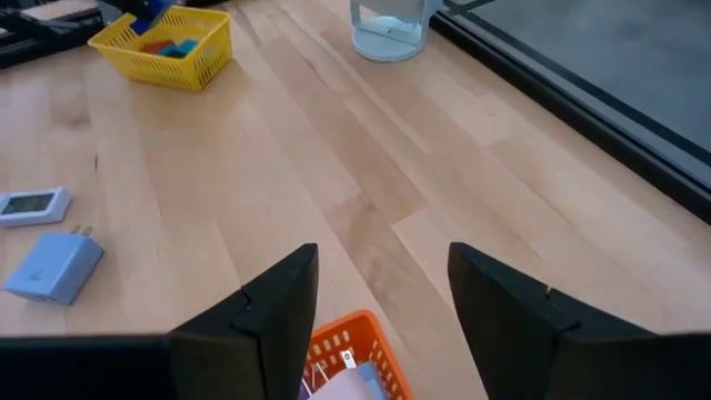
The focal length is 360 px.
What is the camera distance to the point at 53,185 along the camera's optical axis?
396 mm

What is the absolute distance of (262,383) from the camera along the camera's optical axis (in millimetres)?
60

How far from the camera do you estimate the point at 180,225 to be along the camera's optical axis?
1.157 feet

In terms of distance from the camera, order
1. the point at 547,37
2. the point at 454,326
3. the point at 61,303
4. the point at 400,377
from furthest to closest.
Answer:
the point at 547,37, the point at 61,303, the point at 454,326, the point at 400,377

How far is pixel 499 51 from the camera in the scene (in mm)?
465

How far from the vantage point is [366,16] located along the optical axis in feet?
1.73

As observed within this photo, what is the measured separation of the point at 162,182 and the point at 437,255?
296 millimetres

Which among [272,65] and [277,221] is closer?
[277,221]

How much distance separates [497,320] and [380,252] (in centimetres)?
24.6

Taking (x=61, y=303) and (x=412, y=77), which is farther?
(x=412, y=77)

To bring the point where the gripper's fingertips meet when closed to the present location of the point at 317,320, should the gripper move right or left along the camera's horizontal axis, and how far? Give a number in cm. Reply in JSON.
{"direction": "left", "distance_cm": 4.0}

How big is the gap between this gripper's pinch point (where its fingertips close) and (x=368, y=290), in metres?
0.20

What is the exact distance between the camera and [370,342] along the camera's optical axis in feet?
0.79

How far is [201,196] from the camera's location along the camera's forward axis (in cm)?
37.3

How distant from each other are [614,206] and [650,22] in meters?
2.40

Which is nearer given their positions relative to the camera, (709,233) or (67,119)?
(709,233)

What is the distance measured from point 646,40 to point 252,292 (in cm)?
257.8

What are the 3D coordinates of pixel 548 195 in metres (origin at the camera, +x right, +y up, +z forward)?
(0.188, 0.003, 0.347)

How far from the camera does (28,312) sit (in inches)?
12.13

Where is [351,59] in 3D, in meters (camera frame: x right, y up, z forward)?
(-0.004, 0.193, 0.503)

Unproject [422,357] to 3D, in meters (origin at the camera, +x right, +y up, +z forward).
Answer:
(0.051, -0.119, 0.268)

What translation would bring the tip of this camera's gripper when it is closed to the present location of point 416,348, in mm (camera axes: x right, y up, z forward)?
(36, -95, 163)

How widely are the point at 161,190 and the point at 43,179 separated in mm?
147

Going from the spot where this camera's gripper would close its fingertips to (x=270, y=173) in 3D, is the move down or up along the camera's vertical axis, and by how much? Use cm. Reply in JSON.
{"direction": "up", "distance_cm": 4.4}

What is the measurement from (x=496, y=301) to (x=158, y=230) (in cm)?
35.3

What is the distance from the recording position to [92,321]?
0.30m

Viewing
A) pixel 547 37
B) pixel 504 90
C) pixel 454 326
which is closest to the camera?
pixel 454 326
